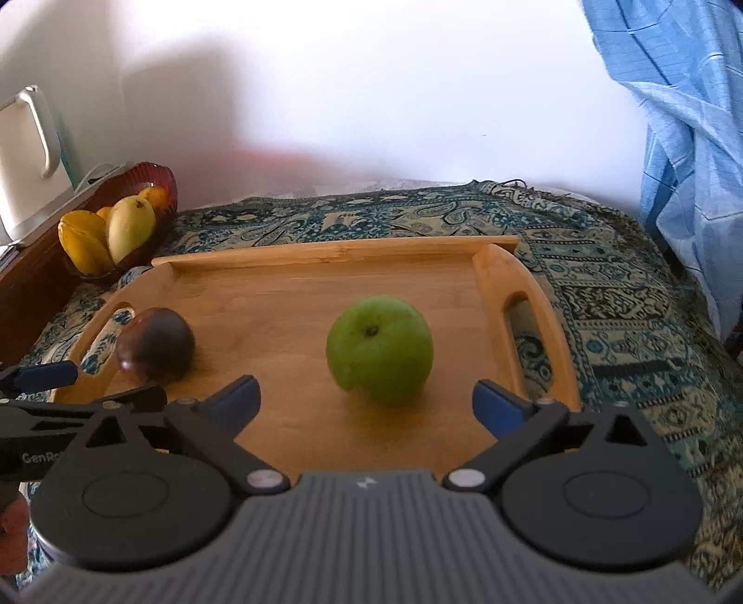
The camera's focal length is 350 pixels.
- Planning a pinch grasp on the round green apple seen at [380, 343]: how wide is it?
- 2.2 in
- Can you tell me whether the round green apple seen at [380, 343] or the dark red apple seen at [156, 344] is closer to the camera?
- the round green apple
